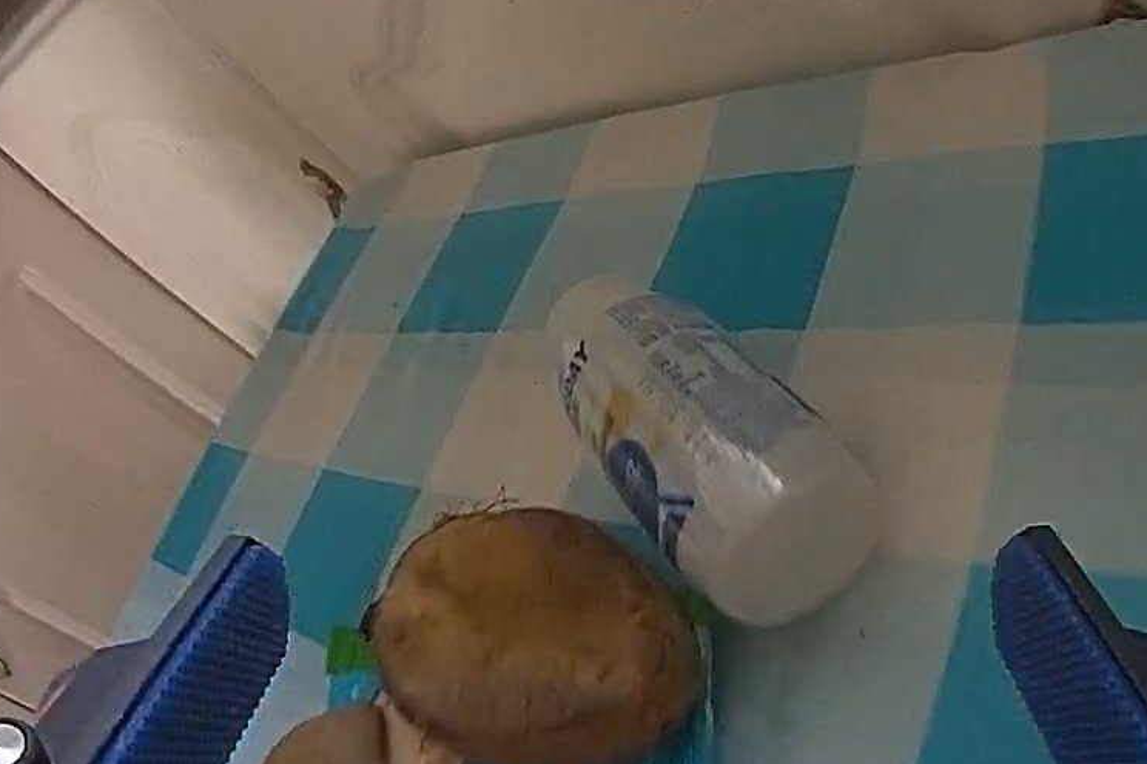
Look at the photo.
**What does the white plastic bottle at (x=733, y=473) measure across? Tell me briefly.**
Close to 3.8 centimetres.

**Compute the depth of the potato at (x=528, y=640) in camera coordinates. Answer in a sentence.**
I'd say 18.5 centimetres.

